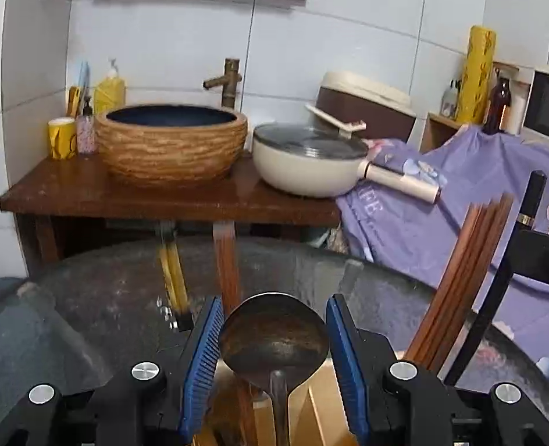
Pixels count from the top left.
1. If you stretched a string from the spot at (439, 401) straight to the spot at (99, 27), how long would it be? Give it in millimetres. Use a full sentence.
The estimated distance from the spot at (99, 27) to the spot at (439, 401) is 1205 mm.
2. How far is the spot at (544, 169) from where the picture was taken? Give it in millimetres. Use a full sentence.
The spot at (544, 169) lies at roughly 720 mm from the camera.
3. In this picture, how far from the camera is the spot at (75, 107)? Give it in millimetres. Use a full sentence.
From the lens, the spot at (75, 107) is about 930 mm away.
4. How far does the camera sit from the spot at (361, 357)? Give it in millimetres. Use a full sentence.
Seen from the camera, the spot at (361, 357) lies at a depth of 85 mm.
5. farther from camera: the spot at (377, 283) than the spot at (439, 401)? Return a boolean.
true
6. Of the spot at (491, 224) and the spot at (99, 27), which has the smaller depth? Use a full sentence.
Of the spot at (99, 27) and the spot at (491, 224), the one nearer the lens is the spot at (491, 224).
